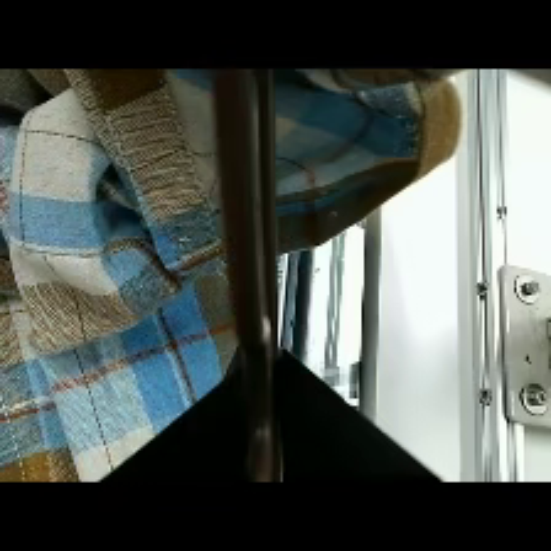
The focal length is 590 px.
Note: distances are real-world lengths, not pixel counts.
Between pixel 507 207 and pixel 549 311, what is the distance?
3.01 inches

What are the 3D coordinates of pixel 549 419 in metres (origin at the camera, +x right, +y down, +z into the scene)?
(0.176, 0.081, 0.355)

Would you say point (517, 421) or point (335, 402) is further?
point (517, 421)

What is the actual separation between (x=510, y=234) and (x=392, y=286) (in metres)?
0.10

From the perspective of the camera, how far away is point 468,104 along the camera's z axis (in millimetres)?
426

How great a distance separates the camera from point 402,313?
0.36 m

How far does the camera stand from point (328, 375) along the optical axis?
1.082 ft

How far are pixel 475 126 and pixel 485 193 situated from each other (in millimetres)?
55

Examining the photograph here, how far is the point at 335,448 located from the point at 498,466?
0.901 feet

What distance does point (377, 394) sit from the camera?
1.107 feet

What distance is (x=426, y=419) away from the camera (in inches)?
13.59

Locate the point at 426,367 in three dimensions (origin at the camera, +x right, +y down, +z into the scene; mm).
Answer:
(102, 50, 355)

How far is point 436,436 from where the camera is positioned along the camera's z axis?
345mm

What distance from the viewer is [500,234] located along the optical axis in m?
0.39

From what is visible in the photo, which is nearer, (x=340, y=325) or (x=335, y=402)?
(x=335, y=402)

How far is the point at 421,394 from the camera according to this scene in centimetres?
34.9

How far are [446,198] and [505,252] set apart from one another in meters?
0.05

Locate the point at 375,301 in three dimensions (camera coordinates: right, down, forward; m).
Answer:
(0.071, 0.010, 0.354)

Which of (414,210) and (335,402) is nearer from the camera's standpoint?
(335,402)

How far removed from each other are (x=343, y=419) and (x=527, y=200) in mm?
356

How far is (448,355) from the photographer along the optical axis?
0.36 m
